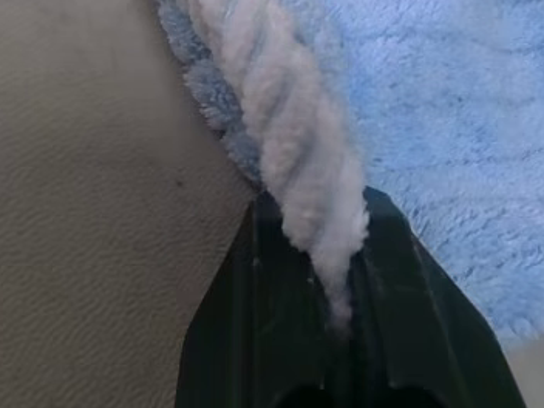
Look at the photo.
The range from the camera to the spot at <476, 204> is 109 mm.
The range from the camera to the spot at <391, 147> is 106 mm.
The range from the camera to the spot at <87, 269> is 90 mm.
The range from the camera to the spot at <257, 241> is 70 mm.
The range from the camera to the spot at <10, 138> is 90 mm.
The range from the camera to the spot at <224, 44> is 79 mm.
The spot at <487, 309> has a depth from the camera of 98 mm.
